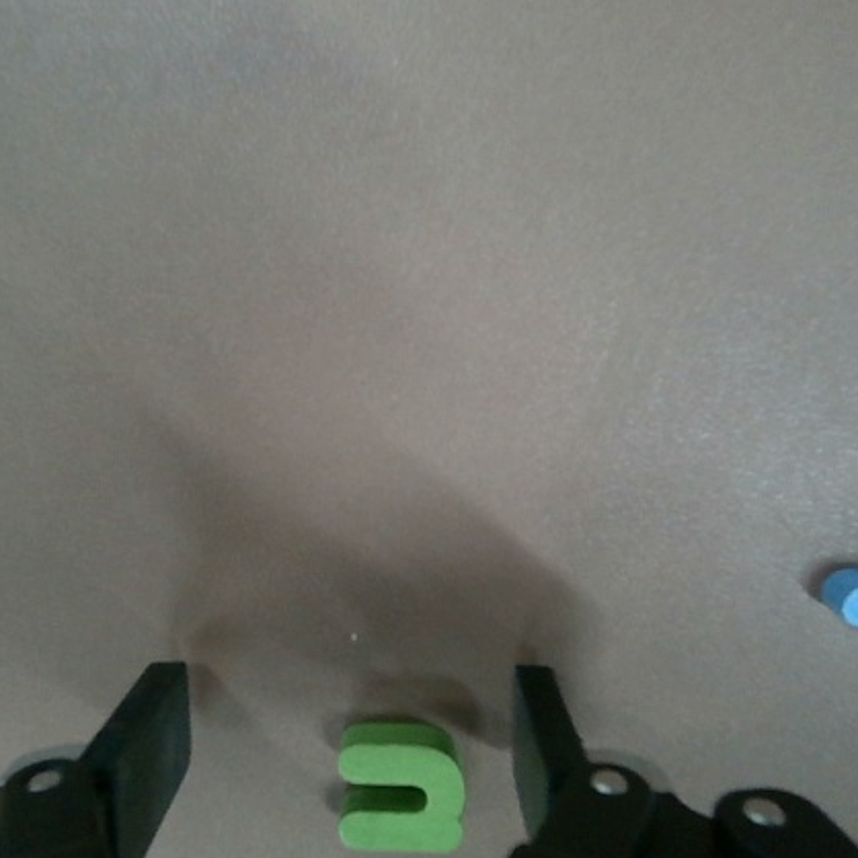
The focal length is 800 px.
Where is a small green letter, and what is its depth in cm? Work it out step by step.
Pixel: (403, 803)
Edge pixels: (402, 723), (402, 850)
Apparent span = 850 − 723 = 127 px
Actual span ≈ 2.4 cm
Distance from the camera = focal length × actual span ÷ apparent span = 800 × 2.4 ÷ 127 = 15.1 cm
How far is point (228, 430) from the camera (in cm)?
14.6
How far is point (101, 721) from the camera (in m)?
0.157
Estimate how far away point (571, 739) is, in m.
0.127
